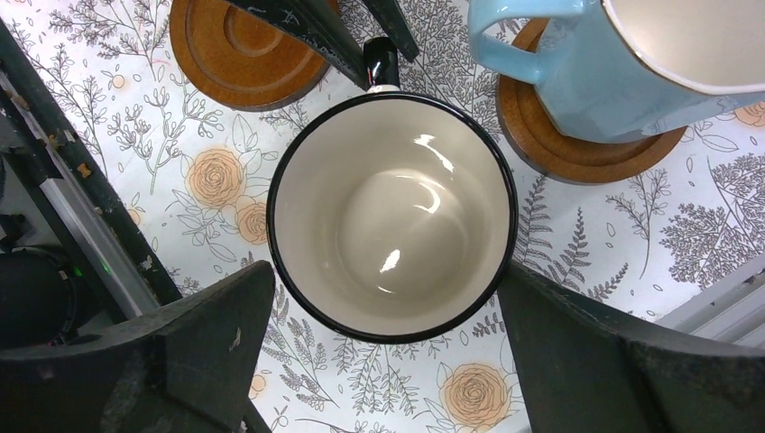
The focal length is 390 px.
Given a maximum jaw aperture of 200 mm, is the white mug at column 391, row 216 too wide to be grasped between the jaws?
no
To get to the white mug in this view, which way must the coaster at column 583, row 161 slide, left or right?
left
